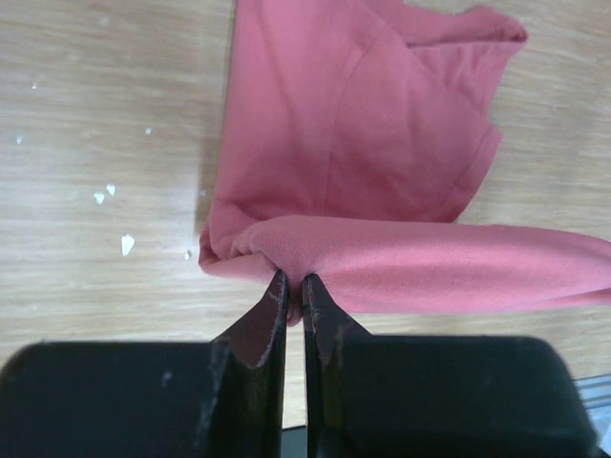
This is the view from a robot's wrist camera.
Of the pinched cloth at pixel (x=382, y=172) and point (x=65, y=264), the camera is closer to point (x=65, y=264).
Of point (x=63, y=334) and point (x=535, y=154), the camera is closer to point (x=63, y=334).
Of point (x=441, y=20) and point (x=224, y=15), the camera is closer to point (x=224, y=15).
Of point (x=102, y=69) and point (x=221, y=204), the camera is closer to point (x=102, y=69).
